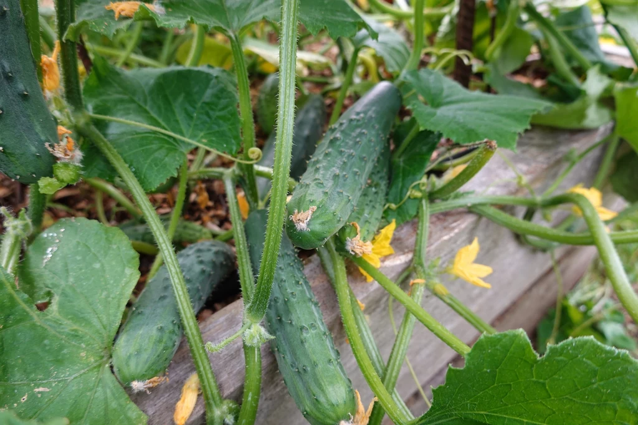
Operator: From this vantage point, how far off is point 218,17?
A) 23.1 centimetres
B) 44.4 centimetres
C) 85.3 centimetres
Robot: B)
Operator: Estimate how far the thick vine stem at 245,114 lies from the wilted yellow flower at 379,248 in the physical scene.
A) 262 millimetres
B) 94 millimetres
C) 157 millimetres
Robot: C)
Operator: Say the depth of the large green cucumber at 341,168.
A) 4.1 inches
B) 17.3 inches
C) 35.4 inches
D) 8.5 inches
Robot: B)
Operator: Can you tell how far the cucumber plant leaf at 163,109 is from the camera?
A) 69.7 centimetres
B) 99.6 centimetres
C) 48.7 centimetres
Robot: C)
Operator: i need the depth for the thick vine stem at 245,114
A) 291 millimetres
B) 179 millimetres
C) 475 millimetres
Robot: C)
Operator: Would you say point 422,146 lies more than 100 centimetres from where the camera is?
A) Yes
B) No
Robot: B)
